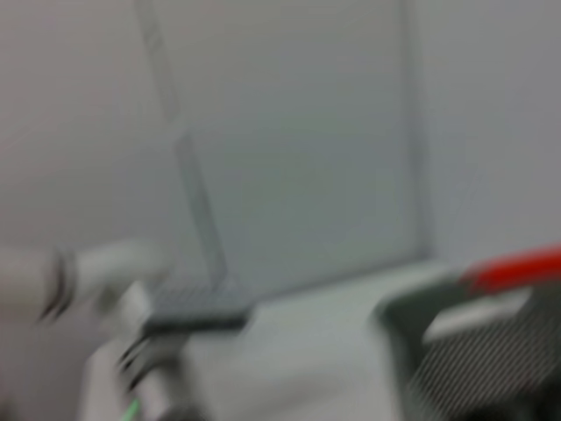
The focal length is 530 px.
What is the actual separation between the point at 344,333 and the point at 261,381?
5.82 inches

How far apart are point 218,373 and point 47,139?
41.0 cm

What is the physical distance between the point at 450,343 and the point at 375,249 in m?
0.393

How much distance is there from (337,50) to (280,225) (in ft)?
0.945

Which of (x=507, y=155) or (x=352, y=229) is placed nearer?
(x=507, y=155)

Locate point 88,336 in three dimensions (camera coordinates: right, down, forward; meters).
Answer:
(-0.309, 0.193, 0.841)

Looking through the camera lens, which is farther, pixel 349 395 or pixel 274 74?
pixel 274 74

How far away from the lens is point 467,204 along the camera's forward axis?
0.821 m

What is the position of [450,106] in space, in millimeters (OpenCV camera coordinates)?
(243, -158, 787)

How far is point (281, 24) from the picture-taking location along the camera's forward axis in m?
0.776

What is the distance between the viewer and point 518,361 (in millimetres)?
558

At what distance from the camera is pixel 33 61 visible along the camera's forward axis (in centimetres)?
72.5

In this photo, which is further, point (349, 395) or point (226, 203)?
point (226, 203)

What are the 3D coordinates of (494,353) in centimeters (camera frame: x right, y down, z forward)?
(21.5, 14.3, 55.0)

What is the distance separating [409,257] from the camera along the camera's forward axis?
37.03 inches

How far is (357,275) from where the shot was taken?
3.051 feet

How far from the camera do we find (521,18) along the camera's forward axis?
0.663 metres

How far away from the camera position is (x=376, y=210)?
0.898 meters

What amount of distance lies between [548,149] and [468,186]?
5.59 inches

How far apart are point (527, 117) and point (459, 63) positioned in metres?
0.125

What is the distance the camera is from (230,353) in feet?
2.595
